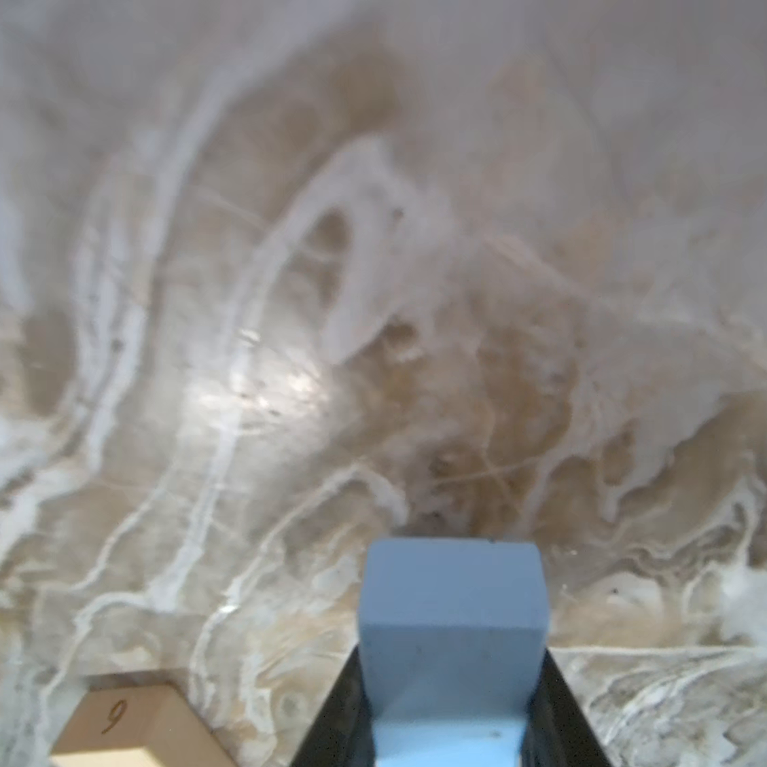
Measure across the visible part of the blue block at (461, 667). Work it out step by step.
Physical span ≈ 2.8 cm
Opposite edges: (361, 666), (539, 669)
Span in the image = √((539 - 361)² + (669 - 666)²) = 178 px
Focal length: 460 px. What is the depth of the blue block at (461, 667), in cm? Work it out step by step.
Distance = focal length × physical span / span in the image = 460 × 2.8 / 178 = 7.2 cm
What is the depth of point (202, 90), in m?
0.055
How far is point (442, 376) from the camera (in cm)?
7.4
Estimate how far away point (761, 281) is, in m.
0.066
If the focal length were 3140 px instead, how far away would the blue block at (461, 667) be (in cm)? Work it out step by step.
Distance = focal length × physical span / span in the image = 3140 × 2.8 / 178 = 49.4 cm
